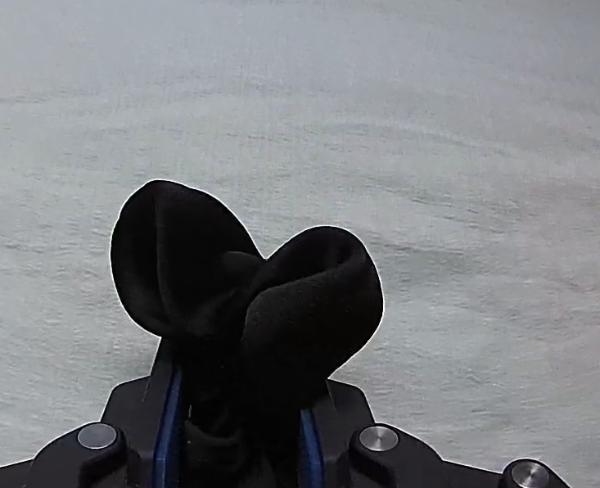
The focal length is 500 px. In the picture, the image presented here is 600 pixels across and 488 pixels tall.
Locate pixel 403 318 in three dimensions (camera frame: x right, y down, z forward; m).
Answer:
(0.028, 0.020, 0.133)

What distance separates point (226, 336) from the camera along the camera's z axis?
0.291 feet

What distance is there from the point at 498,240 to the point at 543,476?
0.313 ft

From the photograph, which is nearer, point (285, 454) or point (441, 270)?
point (285, 454)

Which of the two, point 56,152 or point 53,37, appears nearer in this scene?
point 56,152

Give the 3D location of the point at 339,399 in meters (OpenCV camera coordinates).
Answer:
(0.008, 0.030, 0.093)

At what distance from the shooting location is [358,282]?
0.087m

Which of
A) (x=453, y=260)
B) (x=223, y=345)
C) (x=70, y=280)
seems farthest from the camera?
(x=453, y=260)

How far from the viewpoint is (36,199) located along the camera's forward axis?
0.137 metres

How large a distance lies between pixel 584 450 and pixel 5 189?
7.52 inches

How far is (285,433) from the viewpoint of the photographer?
9.2cm

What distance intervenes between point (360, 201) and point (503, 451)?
85mm

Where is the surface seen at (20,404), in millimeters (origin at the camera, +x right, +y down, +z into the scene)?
(-67, 40, 104)

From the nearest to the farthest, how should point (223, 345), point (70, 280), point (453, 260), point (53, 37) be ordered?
point (223, 345) → point (70, 280) → point (453, 260) → point (53, 37)

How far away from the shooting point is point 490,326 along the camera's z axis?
0.445 ft

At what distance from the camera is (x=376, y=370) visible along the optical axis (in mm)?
124

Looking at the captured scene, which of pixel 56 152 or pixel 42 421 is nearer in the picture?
pixel 42 421

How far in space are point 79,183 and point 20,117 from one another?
0.043 m

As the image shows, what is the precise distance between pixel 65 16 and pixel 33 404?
173 millimetres

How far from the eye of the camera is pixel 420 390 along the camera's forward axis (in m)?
0.122

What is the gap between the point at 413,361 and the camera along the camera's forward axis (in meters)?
0.127

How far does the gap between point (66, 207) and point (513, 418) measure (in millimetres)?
141

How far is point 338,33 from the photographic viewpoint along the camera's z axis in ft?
0.670
